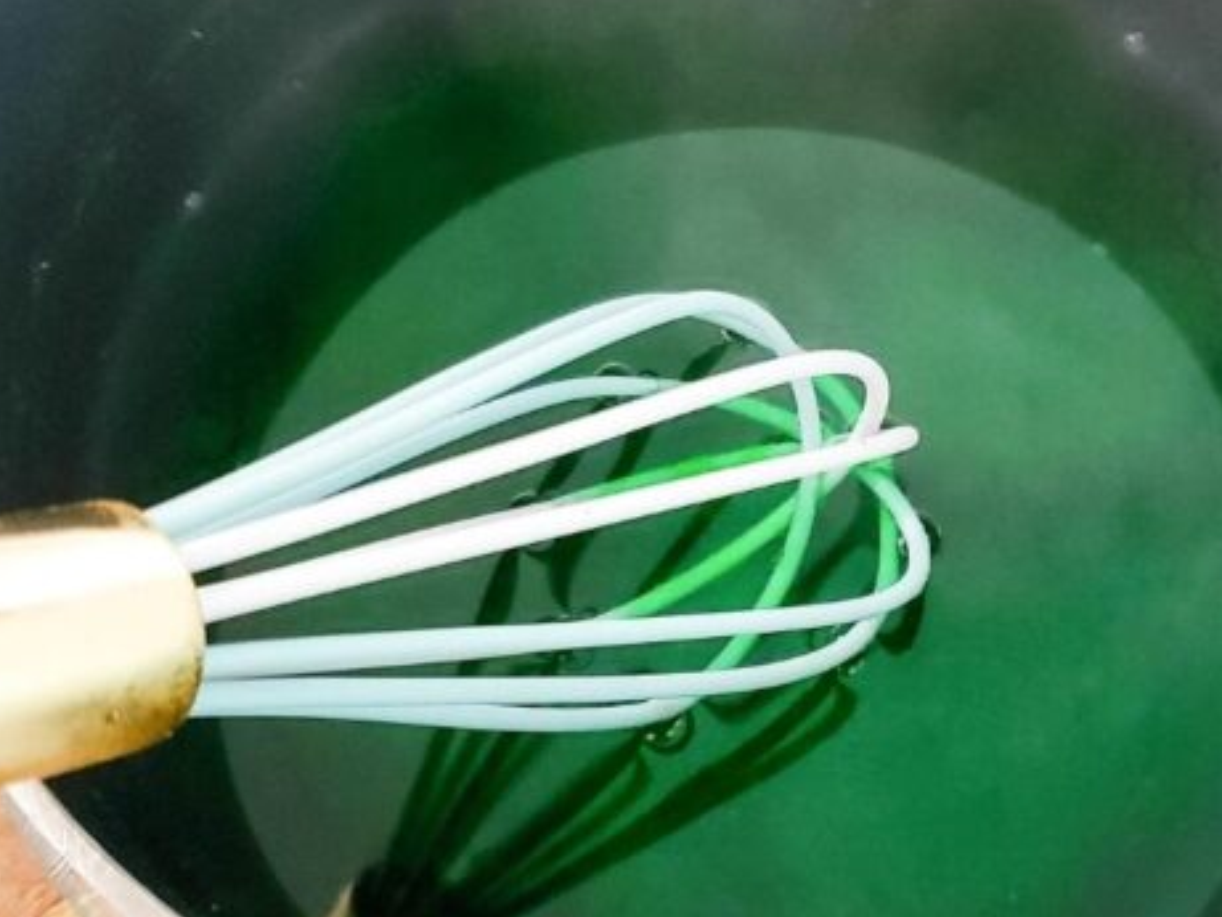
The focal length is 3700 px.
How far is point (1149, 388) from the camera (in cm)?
46.9
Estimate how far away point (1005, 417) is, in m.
0.469
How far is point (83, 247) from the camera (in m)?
0.436
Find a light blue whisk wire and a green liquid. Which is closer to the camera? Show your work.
Light blue whisk wire: at (473, 459), depth ≈ 37.0 cm
Green liquid: at (1035, 491), depth ≈ 46.5 cm
Compare the depths: 37.0 < 46.5
Closer: light blue whisk wire
